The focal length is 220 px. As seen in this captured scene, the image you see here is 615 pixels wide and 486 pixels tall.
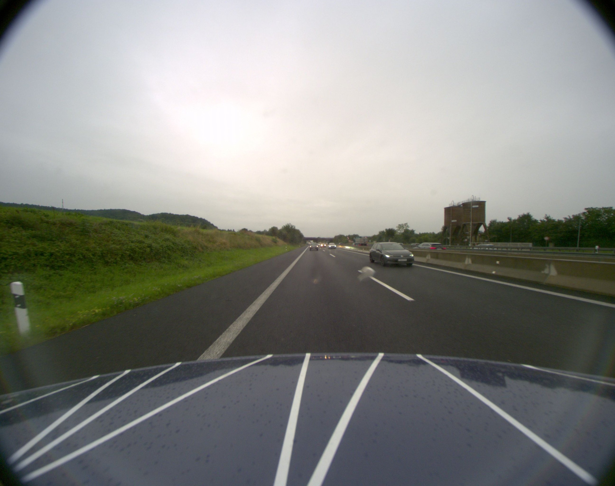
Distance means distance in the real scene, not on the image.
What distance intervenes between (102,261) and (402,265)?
1589 cm

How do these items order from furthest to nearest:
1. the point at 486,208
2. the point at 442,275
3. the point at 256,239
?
the point at 486,208 > the point at 256,239 > the point at 442,275

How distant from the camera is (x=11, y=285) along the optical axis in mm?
6177

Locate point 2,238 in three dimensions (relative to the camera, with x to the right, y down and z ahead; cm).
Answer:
(-1019, -24, 719)

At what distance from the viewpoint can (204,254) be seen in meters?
17.3

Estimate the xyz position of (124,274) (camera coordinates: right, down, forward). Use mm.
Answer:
(-8127, 1283, 9515)

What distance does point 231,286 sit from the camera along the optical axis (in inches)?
339

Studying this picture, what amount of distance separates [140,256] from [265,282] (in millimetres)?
7409

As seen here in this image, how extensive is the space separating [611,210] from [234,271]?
8129 centimetres

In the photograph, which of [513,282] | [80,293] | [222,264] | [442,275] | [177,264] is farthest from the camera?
[222,264]

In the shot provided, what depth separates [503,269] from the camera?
8.44 m

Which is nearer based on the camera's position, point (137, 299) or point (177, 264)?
point (137, 299)

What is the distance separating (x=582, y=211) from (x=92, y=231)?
289 feet

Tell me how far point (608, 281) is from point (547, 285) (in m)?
1.33

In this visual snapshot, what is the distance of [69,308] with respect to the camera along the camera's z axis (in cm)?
603

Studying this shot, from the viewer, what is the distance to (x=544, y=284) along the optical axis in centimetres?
688

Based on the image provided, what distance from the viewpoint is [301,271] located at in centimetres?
1239

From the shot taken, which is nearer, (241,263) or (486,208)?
(241,263)

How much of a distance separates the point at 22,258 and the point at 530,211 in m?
104

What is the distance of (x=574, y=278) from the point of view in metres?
6.15

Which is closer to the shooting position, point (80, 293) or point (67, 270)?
point (80, 293)

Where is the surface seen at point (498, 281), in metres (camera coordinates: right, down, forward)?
(7.21, 1.35, 8.20)

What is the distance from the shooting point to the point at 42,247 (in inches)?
307
